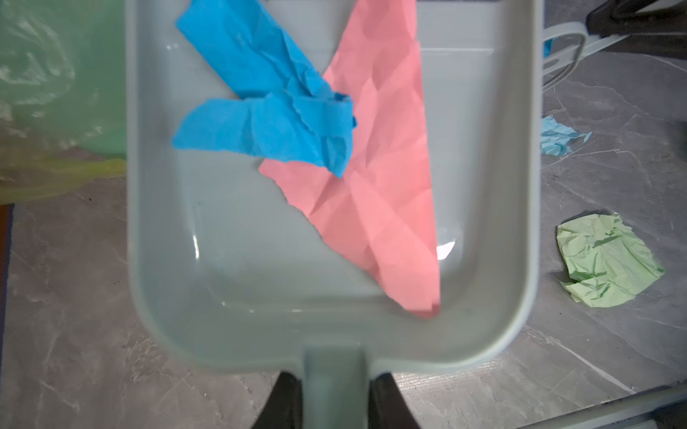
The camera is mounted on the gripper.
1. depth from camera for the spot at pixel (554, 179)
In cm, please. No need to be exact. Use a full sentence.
Seen from the camera, the spot at pixel (554, 179) lies at a depth of 36 cm.
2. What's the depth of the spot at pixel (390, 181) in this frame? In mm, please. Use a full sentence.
In this image, the depth of the spot at pixel (390, 181) is roughly 89 mm.
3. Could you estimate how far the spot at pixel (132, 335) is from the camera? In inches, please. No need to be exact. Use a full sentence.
The z-distance from the camera to the spot at pixel (132, 335) is 12 in.
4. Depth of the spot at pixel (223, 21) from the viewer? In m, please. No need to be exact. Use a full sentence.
Measured from the camera, the spot at pixel (223, 21) is 0.09 m away.
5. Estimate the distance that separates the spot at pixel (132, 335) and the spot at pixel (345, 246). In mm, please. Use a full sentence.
A straight line from the spot at pixel (132, 335) to the spot at pixel (345, 246) would be 359 mm long.
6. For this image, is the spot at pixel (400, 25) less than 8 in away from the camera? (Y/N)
Y
